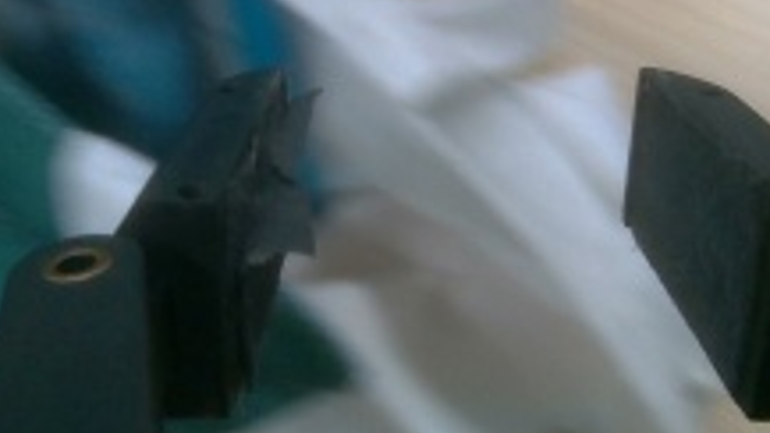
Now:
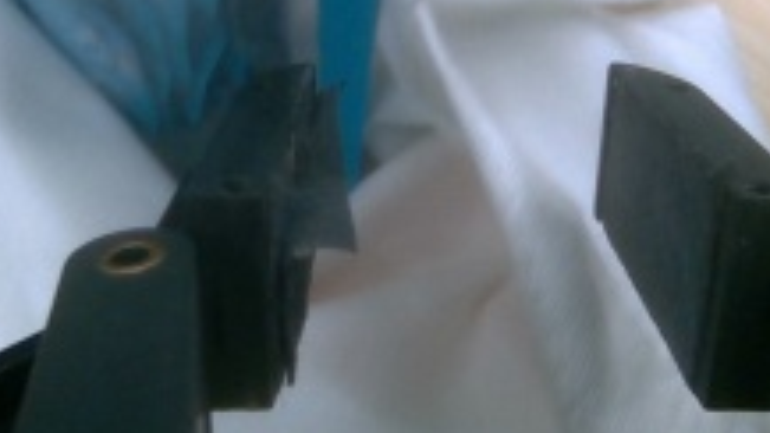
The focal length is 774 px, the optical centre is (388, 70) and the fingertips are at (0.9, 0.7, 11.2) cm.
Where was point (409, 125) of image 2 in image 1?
[355, 189]
